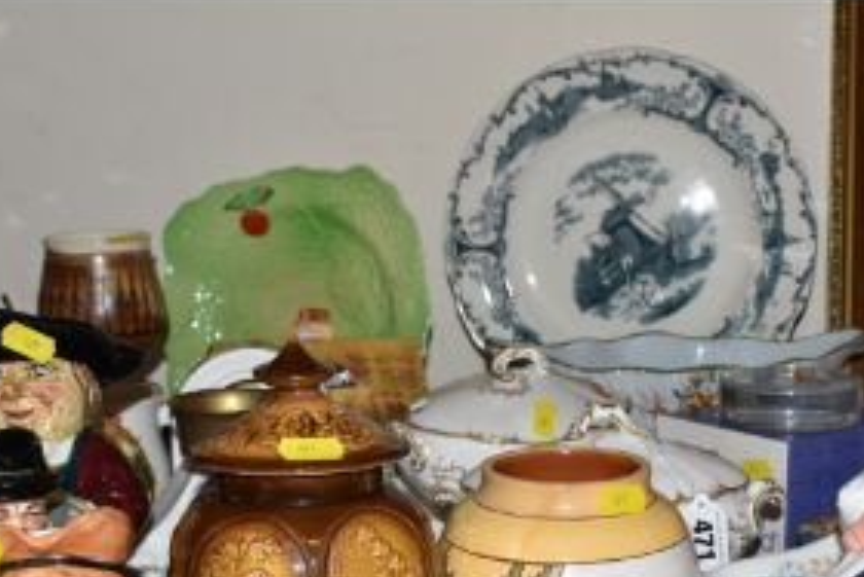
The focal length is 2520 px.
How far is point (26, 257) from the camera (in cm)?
160.5
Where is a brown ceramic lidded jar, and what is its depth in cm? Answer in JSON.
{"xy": [313, 547], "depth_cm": 107.3}
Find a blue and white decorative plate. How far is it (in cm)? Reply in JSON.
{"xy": [631, 208], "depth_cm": 153.1}
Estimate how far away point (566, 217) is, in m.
1.53
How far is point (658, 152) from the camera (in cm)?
152.5
